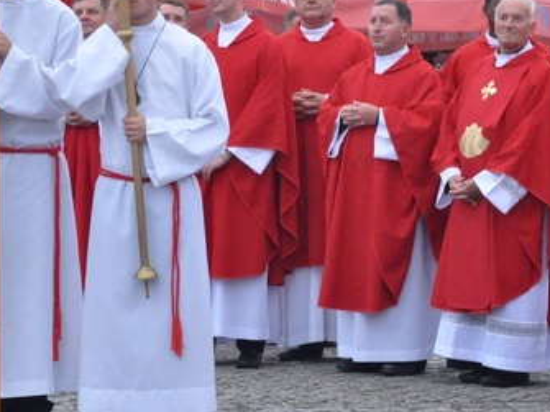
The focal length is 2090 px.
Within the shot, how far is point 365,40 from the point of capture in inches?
469

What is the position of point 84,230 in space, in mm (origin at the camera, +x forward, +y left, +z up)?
(10946, 989, -127)

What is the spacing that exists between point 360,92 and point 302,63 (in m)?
0.67

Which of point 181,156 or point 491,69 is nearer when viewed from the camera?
point 181,156

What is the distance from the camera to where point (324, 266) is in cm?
1138

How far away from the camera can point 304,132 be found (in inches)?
465

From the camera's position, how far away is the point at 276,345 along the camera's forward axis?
1211 centimetres

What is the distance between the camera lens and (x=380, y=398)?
9975 millimetres

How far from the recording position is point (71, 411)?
9.45 meters

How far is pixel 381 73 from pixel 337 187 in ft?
2.21

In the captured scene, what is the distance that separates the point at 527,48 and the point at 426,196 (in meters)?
1.03

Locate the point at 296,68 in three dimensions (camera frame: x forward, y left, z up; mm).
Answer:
(11947, -121, 788)

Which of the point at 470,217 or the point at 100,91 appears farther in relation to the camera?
the point at 470,217

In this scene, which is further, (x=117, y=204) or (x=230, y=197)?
(x=230, y=197)

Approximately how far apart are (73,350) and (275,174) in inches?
120

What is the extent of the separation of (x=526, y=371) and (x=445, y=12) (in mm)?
6452

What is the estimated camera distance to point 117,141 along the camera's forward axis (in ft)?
27.6

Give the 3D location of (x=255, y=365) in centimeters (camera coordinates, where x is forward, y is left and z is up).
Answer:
(1142, 11, -86)

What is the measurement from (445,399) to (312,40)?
281 cm

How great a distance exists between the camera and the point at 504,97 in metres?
10.5

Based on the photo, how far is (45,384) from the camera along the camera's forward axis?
28.0ft
